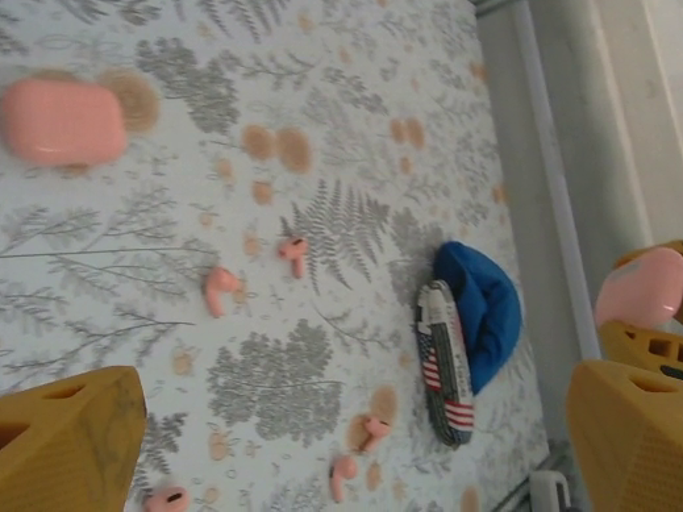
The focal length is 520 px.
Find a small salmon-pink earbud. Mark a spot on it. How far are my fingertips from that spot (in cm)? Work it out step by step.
Where the fingertips would meet: at (355, 389), depth ≈ 9.3 cm
Small salmon-pink earbud: at (223, 281), depth ≈ 33.5 cm
Ahead = object depth − fingertip depth = 33.5 − 9.3 = 24.2 cm
Right of the fingertips ≈ -8.0 cm
Down from the fingertips ≈ 2.0 cm
Distance = √(ahead² + right² + down²) = √(24.2² + (-8.0)² + 2.0²) = 25.6 cm
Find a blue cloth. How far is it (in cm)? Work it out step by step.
Position in the image: (479, 284)
Edge pixels: (461, 244), (502, 364)
Span in pixels = √((502 − 461)² + (364 − 244)²) = 127 px
True span ≈ 13.5 cm
Depth = focal length × true span ÷ span in pixels = 520 × 13.5 ÷ 127 = 55.3 cm
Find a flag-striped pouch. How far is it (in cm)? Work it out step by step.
Position in the image: (445, 367)
Edge pixels: (429, 284), (459, 445)
Span in pixels = √((459 − 429)² + (445 − 284)²) = 164 px
True span ≈ 15.5 cm
Depth = focal length × true span ÷ span in pixels = 520 × 15.5 ÷ 164 = 49.1 cm
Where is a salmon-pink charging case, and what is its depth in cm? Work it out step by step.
Position in the image: (58, 123)
Edge pixels: (63, 80), (63, 165)
Span in pixels = 165 − 80 = 85 px
True span ≈ 4.4 cm
Depth = focal length × true span ÷ span in pixels = 520 × 4.4 ÷ 85 = 26.9 cm
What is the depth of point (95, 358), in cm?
27.3
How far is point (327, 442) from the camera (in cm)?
39.2
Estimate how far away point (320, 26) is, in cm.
50.0
